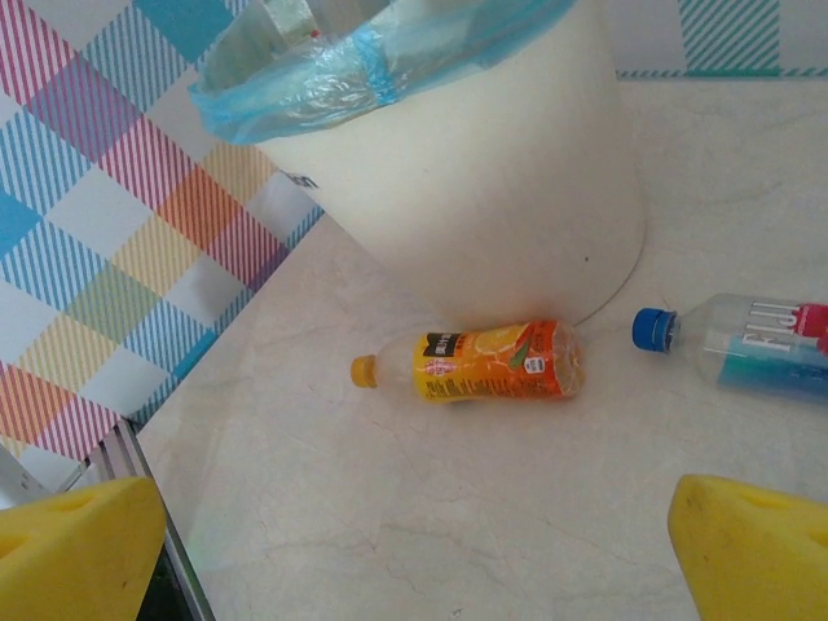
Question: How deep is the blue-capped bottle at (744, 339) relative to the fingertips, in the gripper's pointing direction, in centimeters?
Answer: Approx. 19.9 cm.

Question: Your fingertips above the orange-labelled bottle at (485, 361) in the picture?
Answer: No.

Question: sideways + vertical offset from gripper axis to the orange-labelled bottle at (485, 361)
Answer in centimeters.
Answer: 5.7 cm to the right; 13.4 cm down.

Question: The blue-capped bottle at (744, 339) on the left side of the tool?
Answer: No.

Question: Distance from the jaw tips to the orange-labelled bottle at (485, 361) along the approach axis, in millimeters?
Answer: Approx. 267 mm.

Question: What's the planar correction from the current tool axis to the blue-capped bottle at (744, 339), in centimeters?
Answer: 20.1 cm to the right; 7.7 cm down.

